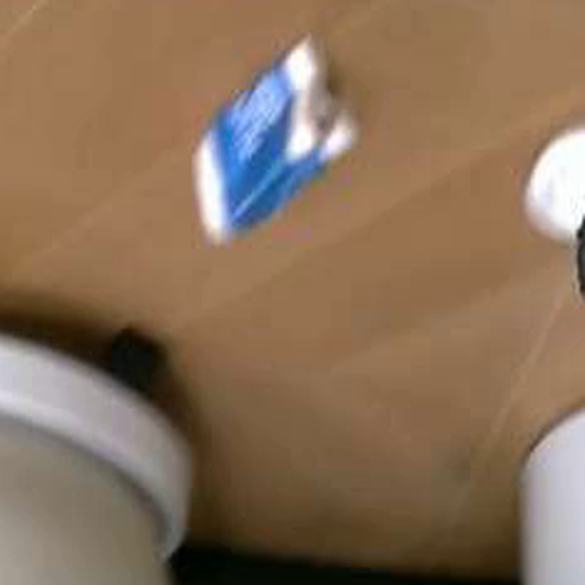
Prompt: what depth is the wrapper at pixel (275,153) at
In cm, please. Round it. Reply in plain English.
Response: That's 57 cm.

